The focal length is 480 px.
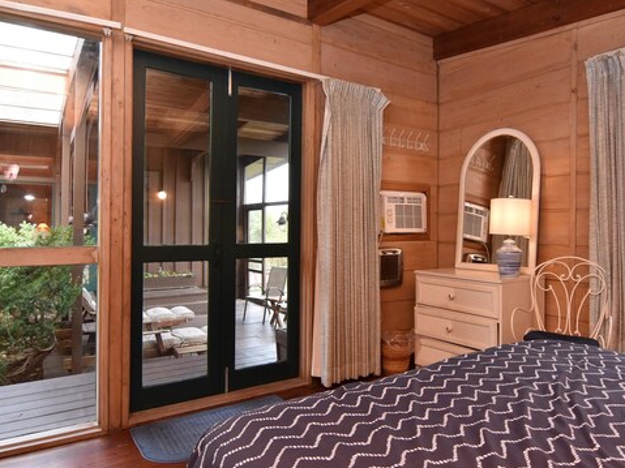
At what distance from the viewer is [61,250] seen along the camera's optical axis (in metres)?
2.61

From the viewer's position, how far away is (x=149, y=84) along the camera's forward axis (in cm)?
288

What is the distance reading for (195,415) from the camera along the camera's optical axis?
2922 millimetres

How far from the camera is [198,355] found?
309cm

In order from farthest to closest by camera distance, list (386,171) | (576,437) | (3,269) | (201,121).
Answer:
1. (386,171)
2. (201,121)
3. (3,269)
4. (576,437)

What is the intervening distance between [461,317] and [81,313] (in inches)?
91.8

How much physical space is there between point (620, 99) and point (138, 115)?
9.39ft

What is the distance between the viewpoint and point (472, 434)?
1103 mm

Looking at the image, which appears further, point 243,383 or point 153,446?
point 243,383

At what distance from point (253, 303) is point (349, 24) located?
85.0 inches

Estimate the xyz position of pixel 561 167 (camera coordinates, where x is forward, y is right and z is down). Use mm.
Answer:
(3168, 1719, -459)

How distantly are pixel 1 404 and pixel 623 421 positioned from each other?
284 centimetres

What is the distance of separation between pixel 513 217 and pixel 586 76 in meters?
1.02

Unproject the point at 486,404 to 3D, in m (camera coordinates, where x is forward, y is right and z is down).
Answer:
(1.27, 0.47, 0.46)

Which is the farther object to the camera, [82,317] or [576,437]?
[82,317]

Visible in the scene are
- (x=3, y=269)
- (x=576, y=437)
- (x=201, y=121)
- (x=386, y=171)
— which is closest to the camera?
(x=576, y=437)

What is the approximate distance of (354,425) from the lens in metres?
1.16

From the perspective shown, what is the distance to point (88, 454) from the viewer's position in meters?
2.48

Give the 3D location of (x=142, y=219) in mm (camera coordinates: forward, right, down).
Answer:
(2867, -983, -85)

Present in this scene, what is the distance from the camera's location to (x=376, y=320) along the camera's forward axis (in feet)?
11.6

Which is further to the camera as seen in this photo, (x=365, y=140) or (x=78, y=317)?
(x=365, y=140)

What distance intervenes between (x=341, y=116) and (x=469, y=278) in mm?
1423

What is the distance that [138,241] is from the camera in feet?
9.34
